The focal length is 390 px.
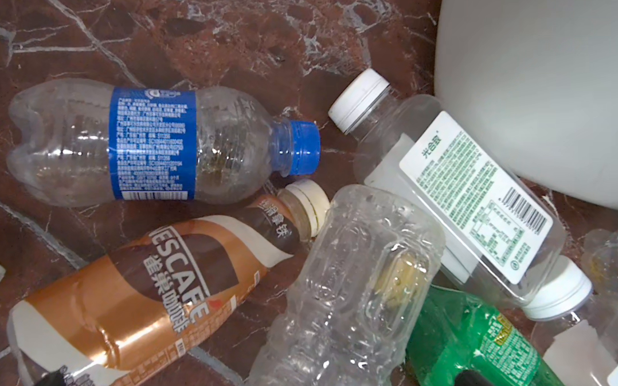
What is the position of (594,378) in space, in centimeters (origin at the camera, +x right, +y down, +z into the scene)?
(15.8, 9.7, 24.5)

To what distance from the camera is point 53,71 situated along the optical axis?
0.225 m

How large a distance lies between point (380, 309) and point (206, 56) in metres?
0.189

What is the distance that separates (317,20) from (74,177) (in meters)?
0.207

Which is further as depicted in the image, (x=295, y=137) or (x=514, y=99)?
(x=514, y=99)

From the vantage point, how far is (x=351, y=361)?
180 millimetres

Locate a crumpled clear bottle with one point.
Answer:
[337, 310]

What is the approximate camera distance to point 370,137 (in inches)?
9.77

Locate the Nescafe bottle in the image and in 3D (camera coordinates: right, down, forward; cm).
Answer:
(152, 304), at (-6.8, 4.5, 16.0)

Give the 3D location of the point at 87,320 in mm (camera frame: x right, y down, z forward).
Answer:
(-91, 49, 150)

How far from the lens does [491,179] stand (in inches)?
9.96

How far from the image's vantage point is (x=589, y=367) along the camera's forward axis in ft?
0.806

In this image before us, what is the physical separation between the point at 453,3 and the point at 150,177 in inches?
9.71

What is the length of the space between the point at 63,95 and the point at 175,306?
0.350ft

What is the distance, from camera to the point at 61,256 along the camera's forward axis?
0.671 ft

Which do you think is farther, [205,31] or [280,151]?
[205,31]

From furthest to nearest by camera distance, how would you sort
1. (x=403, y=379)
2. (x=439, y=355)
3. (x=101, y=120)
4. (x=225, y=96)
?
(x=403, y=379)
(x=439, y=355)
(x=225, y=96)
(x=101, y=120)

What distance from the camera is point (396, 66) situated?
307mm

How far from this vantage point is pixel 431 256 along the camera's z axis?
19.5 centimetres
